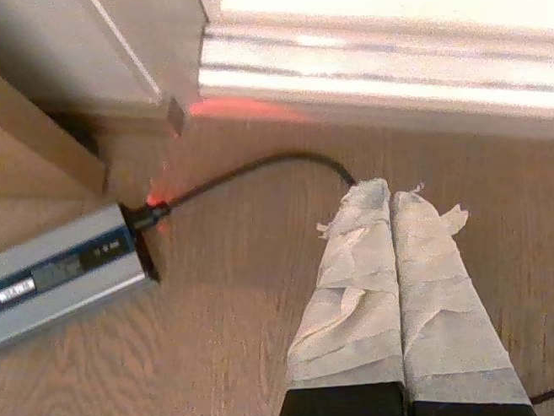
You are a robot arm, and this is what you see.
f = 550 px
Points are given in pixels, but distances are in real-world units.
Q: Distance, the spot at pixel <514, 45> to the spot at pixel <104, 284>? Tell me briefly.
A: Best guess: 57.2 centimeters.
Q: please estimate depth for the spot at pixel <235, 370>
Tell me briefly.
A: 65.6 centimeters from the camera.
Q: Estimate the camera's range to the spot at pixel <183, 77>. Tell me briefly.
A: Around 67.3 centimeters.
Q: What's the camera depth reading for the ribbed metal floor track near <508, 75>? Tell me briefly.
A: Estimated at 64.7 centimeters.
